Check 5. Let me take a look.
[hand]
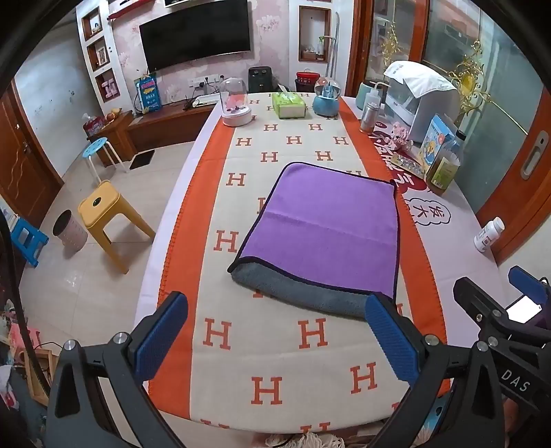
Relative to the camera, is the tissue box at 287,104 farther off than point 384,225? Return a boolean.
true
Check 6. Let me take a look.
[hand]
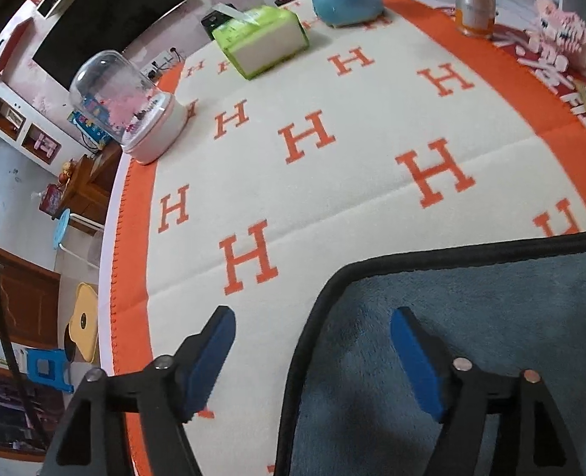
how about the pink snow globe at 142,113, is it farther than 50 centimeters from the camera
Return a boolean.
false
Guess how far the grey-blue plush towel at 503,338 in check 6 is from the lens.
about 9.6 centimeters
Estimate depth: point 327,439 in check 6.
about 11.2 centimeters
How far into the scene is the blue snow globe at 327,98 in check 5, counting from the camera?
about 63.5 centimeters
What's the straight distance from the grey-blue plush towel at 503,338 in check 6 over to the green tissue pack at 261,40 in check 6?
about 35.8 centimeters
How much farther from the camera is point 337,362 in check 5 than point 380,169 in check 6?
9.8 centimeters
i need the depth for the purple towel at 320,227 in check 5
about 40.4 centimeters
